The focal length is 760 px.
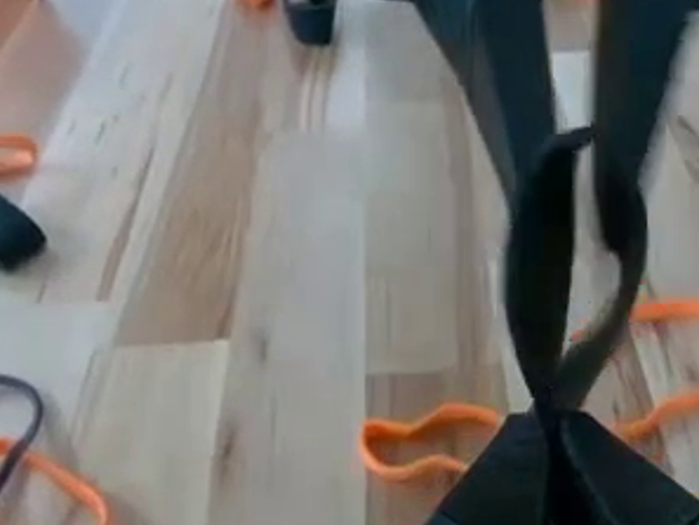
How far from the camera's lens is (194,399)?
9.57 inches

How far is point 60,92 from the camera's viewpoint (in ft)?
1.254

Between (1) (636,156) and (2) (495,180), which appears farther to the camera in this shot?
(2) (495,180)

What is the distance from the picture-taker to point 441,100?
352mm

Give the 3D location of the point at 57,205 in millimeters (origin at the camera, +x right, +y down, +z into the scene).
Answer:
(-111, -21, 320)

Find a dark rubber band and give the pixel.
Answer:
[554, 276]

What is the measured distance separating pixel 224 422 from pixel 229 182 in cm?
11.8

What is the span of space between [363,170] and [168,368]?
0.378 ft

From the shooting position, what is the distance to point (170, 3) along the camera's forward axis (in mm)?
441

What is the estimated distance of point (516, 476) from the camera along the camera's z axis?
79 mm

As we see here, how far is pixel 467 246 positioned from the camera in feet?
0.917

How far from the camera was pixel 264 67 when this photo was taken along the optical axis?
384mm

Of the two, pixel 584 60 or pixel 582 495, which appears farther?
pixel 584 60

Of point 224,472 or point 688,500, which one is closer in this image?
point 688,500

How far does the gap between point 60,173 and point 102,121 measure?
3.7 centimetres

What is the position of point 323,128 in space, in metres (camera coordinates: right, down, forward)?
(-0.010, -0.058, 0.342)

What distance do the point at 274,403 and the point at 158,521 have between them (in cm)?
4.7

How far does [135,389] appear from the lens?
24.9 centimetres
